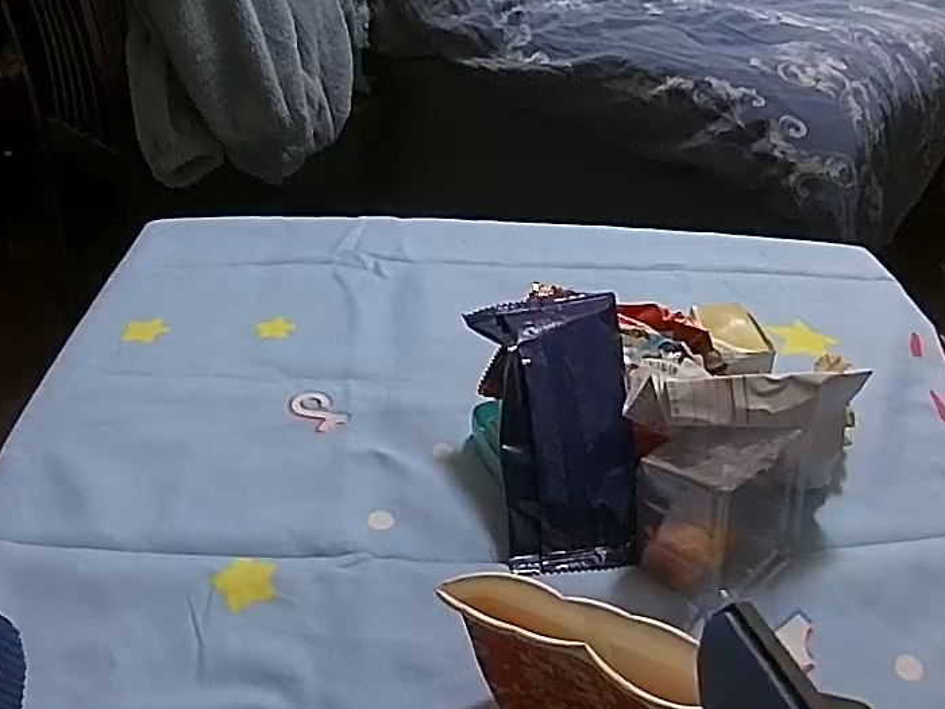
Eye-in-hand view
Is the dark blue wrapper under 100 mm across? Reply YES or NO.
YES.
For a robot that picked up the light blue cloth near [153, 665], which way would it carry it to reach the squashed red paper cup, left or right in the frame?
right
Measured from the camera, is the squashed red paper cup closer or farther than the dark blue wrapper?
closer
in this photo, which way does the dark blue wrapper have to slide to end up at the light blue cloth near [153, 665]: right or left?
left
